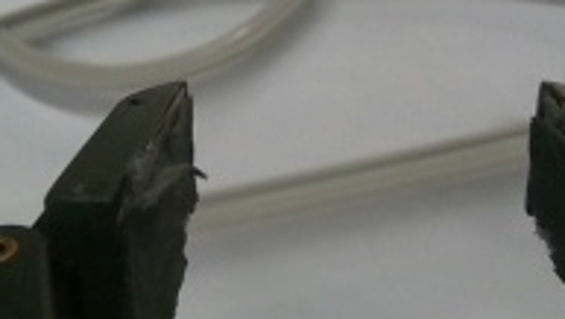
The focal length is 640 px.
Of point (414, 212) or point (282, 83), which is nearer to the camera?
point (414, 212)

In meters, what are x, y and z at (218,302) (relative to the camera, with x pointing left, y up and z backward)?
(0.018, -0.041, -0.189)

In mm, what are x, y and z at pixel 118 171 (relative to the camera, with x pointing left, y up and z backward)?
(19, -1, -76)

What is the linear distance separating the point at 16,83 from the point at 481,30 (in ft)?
0.541

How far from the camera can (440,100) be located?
0.206m

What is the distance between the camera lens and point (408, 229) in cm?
19.1

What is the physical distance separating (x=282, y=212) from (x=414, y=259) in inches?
1.63

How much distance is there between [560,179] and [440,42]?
0.133 metres

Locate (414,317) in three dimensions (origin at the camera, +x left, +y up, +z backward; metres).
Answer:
(-0.037, -0.044, -0.181)

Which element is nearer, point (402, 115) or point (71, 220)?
point (71, 220)

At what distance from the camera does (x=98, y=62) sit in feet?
0.746

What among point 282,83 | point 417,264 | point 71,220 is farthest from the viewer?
point 282,83

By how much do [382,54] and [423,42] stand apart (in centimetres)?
1.5

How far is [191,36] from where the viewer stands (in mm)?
228

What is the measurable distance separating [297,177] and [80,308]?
0.129 m

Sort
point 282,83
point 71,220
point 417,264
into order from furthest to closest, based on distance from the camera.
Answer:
1. point 282,83
2. point 417,264
3. point 71,220

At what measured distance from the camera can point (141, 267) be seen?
78mm

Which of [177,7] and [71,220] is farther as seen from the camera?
[177,7]

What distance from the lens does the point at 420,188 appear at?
0.641ft

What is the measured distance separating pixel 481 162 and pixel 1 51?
0.548 feet

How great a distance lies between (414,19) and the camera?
221 millimetres

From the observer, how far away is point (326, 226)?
0.194m

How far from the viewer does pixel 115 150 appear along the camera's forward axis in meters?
0.082
